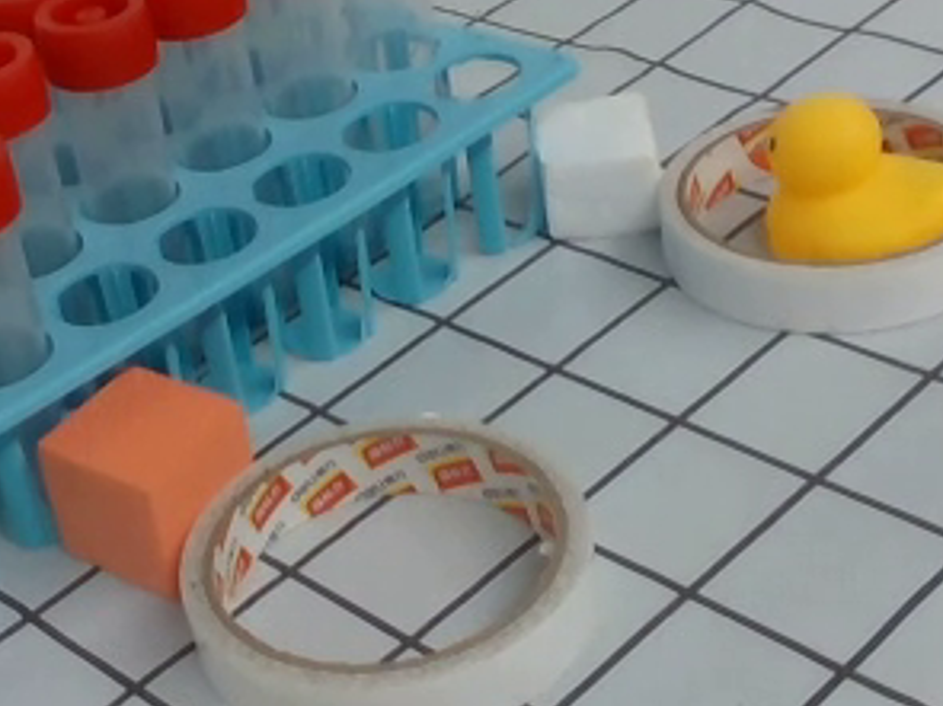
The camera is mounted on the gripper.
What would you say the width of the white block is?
About 3.3 centimetres.
